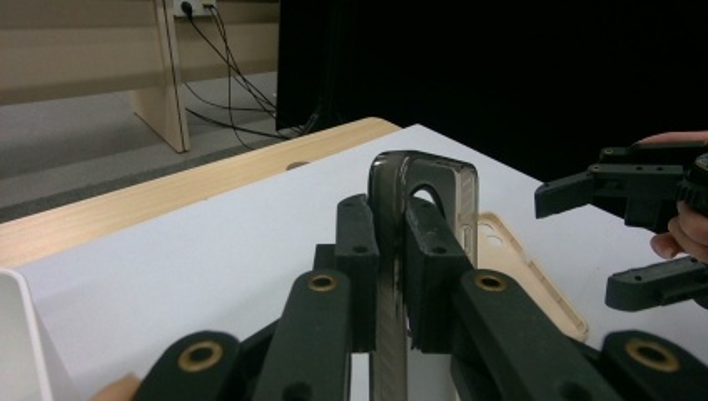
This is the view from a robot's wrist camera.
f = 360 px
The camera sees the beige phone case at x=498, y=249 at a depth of 39 cm.
